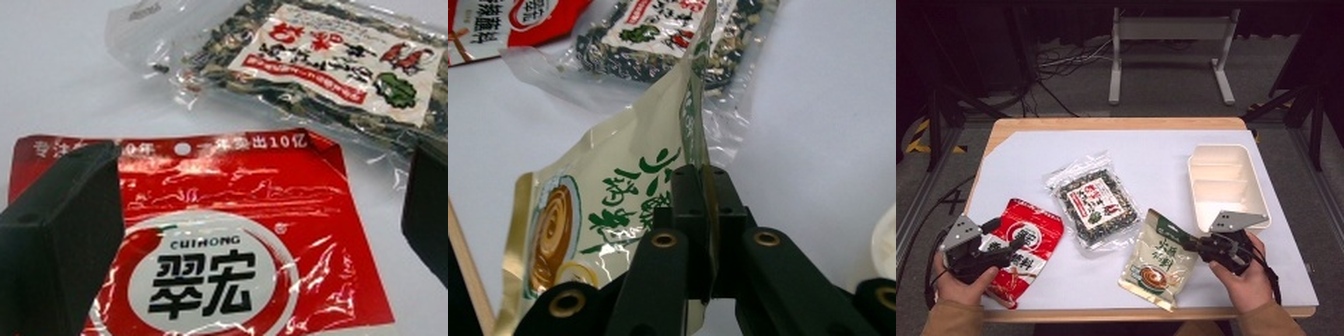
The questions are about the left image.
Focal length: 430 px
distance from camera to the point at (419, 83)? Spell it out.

twenty-six centimetres

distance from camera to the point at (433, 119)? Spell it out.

twenty-four centimetres

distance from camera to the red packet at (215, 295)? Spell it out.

seventeen centimetres

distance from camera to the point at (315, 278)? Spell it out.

eighteen centimetres

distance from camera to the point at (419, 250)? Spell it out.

ten centimetres

